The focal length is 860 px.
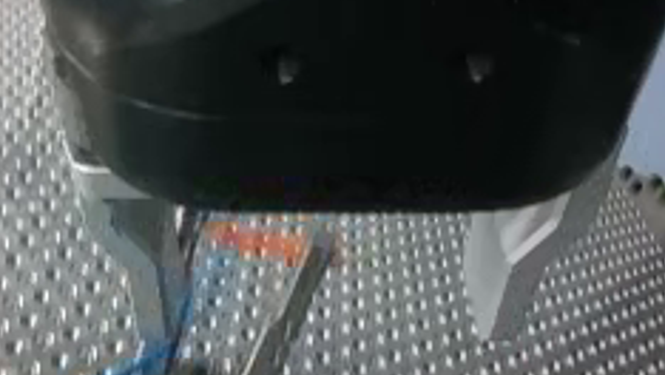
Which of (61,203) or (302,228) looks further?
(302,228)

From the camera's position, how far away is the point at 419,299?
518 millimetres

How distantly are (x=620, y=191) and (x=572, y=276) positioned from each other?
9.02 inches

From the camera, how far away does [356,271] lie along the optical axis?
52.0cm

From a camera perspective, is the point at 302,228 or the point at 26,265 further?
the point at 302,228

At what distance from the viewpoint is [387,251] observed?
557 mm

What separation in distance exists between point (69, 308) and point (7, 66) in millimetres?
264

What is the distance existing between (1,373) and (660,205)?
65.8cm

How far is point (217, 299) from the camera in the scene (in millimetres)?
444

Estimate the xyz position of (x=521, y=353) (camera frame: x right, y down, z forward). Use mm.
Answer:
(110, 97, 508)

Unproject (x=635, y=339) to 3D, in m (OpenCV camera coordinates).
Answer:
(0.196, 0.099, 0.575)

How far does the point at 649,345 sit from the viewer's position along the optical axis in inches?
22.65

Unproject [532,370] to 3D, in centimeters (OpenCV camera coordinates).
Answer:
(11.3, 10.4, 49.4)

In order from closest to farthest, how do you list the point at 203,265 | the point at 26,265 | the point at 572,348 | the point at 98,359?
the point at 98,359, the point at 26,265, the point at 203,265, the point at 572,348

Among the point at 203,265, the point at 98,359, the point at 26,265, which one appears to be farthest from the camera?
the point at 203,265

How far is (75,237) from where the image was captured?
44.9 centimetres

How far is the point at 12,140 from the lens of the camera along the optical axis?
1.670 ft

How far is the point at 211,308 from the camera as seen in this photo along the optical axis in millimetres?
434

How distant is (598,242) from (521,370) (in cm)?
23.8

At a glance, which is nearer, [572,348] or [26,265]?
[26,265]

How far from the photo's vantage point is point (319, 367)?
423 millimetres

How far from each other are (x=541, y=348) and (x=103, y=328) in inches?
10.47

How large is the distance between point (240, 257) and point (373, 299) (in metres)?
0.08
